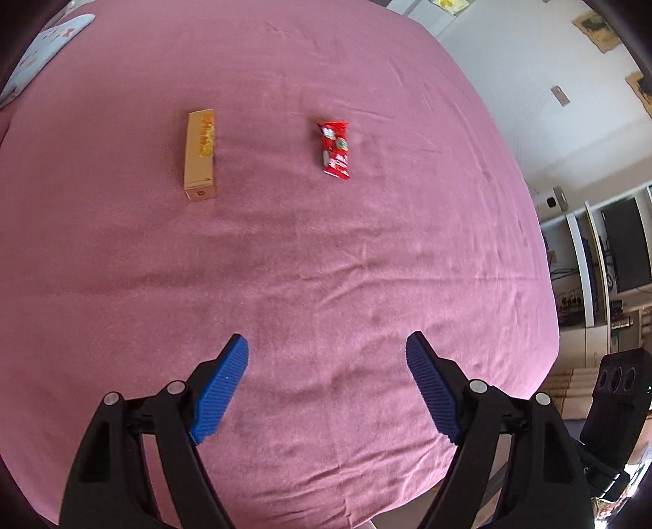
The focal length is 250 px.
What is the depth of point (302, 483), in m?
0.227
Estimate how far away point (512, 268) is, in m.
0.486
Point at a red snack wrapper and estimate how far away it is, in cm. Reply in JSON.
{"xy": [334, 149], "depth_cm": 32.4}
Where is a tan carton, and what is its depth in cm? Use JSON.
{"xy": [200, 154], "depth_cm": 24.4}
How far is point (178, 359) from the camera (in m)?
0.222
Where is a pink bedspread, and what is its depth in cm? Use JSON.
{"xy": [366, 265], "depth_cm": 32.9}
